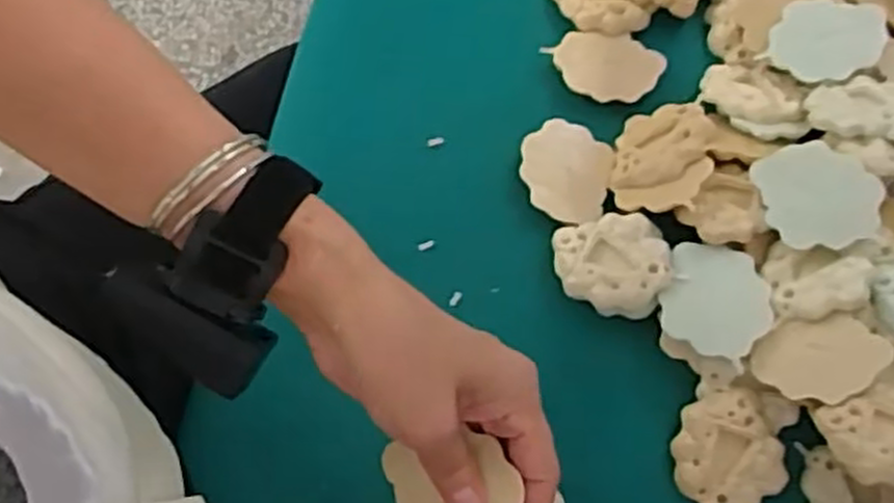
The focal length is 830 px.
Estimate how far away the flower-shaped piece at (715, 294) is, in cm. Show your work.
Opposite edges: (714, 246), (714, 356)
True span ≈ 6.1 cm
Apparent span = 356 − 246 = 110 px
Distance = focal length × true span / apparent span = 830 × 6.1 / 110 = 46.0 cm
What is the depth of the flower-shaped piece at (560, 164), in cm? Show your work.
Opposite edges: (565, 120), (566, 223)
True span ≈ 6.2 cm
Apparent span = √((566 − 565)² + (223 − 120)²) = 103 px
Distance = focal length × true span / apparent span = 830 × 6.2 / 103 = 50.0 cm
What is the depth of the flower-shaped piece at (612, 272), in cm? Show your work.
Opposite edges: (553, 265), (671, 265)
True span ≈ 6.7 cm
Apparent span = 671 − 553 = 118 px
Distance = focal length × true span / apparent span = 830 × 6.7 / 118 = 47.1 cm
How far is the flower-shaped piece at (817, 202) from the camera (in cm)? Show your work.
Opposite edges: (755, 186), (885, 186)
True span ≈ 7.0 cm
Apparent span = 885 − 755 = 130 px
Distance = focal length × true span / apparent span = 830 × 7.0 / 130 = 44.7 cm
